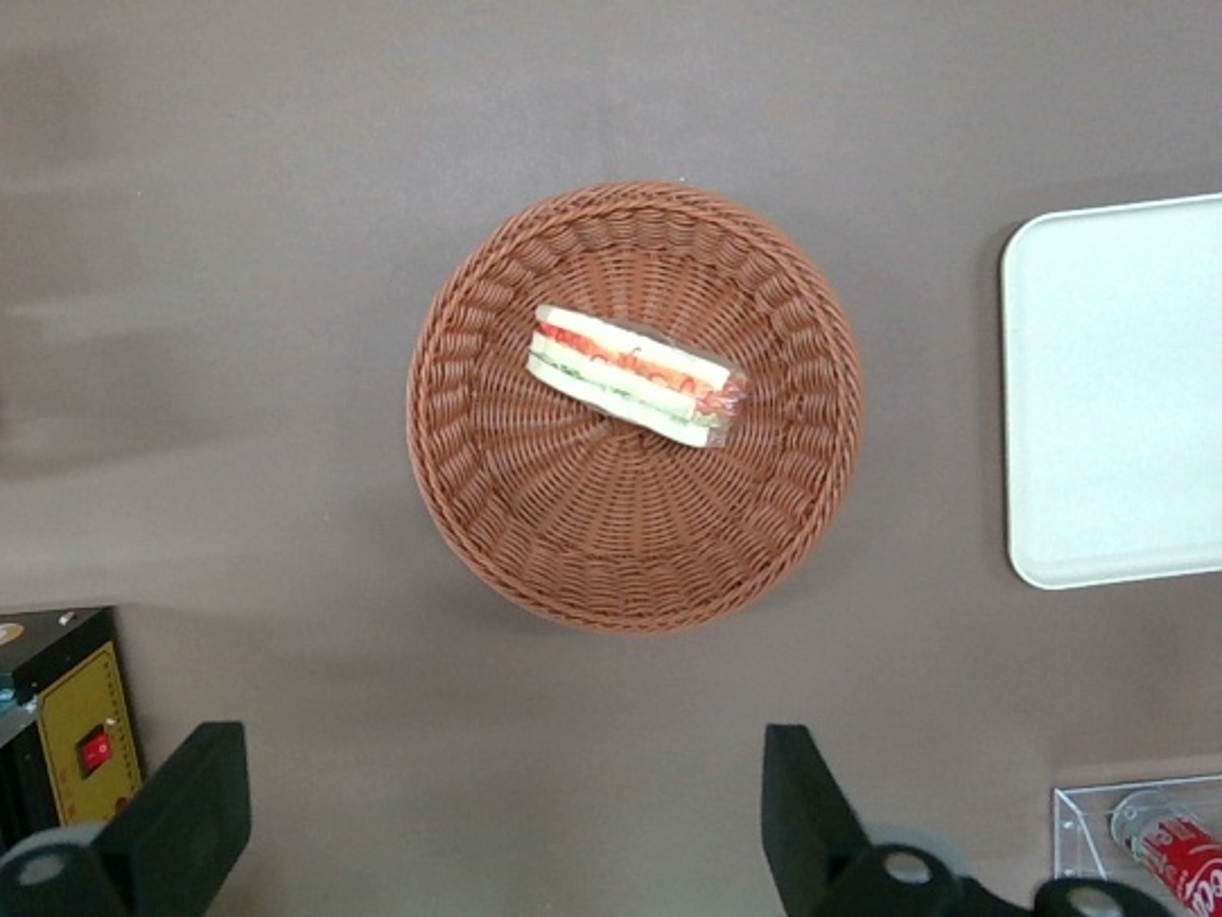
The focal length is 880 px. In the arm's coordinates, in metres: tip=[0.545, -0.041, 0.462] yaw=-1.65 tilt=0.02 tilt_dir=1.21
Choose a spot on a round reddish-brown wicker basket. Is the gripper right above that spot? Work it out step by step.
Round reddish-brown wicker basket: pixel (482, 491)
Spot straight below the gripper: (568, 427)
Gap right in the image ≈ -0.059 m
Gap up in the image ≈ -0.042 m
Image right, in the arm's axes = (cos(yaw), sin(yaw)) = (cos(-1.65), sin(-1.65)) = (-0.079, -0.997)
Image up, in the arm's axes = (-sin(yaw), cos(yaw)) = (0.997, -0.079)
Move = gap right · image right + gap up · image up = -0.059 · (-0.079, -0.997) + (-0.042) · (0.997, -0.079) = (-0.037, 0.062) m
New position = tip + move = (0.545, -0.041) + (-0.037, 0.062) = (0.508, 0.021) m
Length of the move = √((-0.037)² + 0.062²) = 0.072 m
Lined up (within 0.02 m)? 0.072 ≥ 0.02, so no
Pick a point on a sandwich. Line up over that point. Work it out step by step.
Sandwich: pixel (635, 378)
Spot straight below the gripper: (568, 427)
Gap right in the image ≈ 0.042 m
Gap up in the image ≈ 0.040 m
Image right, in the arm's axes = (cos(yaw), sin(yaw)) = (cos(-1.65), sin(-1.65)) = (-0.079, -0.997)
Image up, in the arm's axes = (-sin(yaw), cos(yaw)) = (0.997, -0.079)
Move = gap right · image right + gap up · image up = 0.042 · (-0.079, -0.997) + 0.040 · (0.997, -0.079) = (0.037, -0.045) m
New position = tip + move = (0.545, -0.041) + (0.037, -0.045) = (0.582, -0.086) m
Length of the move = √(0.037² + (-0.045)²) = 0.058 m
Lined up before the move (within 0.02 m)? 0.058 ≥ 0.02, so no
